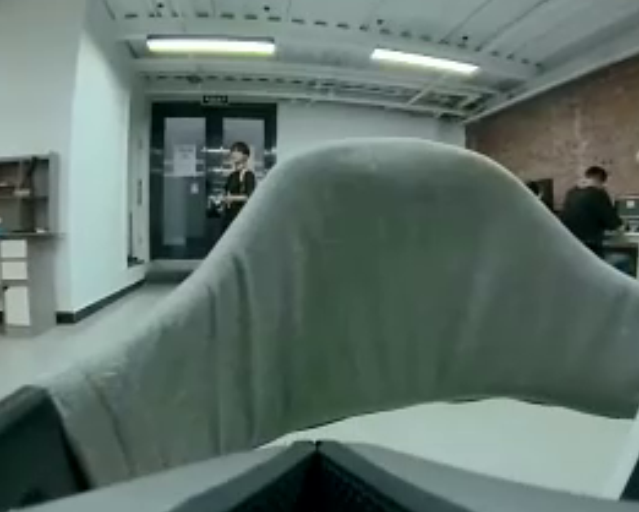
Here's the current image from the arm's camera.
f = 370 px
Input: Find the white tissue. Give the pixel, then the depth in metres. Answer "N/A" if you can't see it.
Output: N/A
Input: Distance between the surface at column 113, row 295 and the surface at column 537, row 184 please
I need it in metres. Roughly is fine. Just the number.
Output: 4.6
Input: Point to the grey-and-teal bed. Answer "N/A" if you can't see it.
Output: N/A
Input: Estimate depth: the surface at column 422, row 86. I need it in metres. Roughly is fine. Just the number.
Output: 4.3
